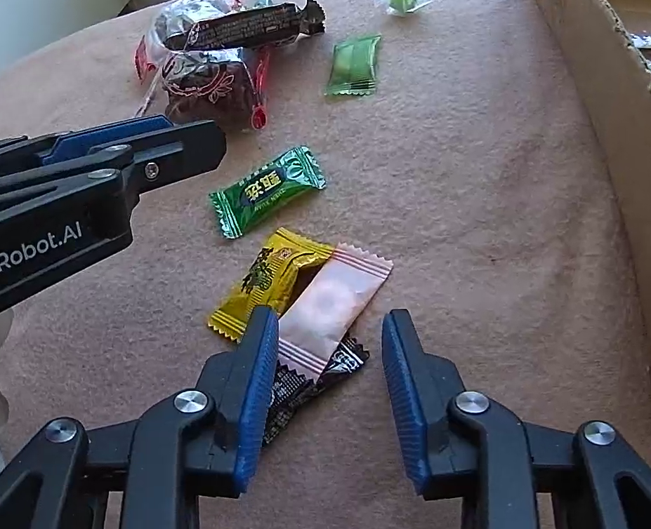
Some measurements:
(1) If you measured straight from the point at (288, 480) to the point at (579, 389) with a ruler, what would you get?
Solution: 9.1 cm
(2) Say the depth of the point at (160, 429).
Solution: 7.1 cm
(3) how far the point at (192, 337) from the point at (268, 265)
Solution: 4.0 cm
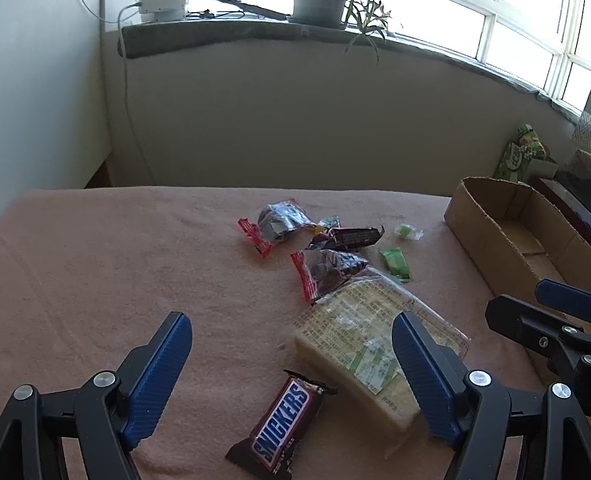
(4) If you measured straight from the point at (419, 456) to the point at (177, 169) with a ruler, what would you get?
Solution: 78.7 cm
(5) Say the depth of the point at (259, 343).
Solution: 22.8 cm
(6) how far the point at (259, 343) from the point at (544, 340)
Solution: 19.1 cm
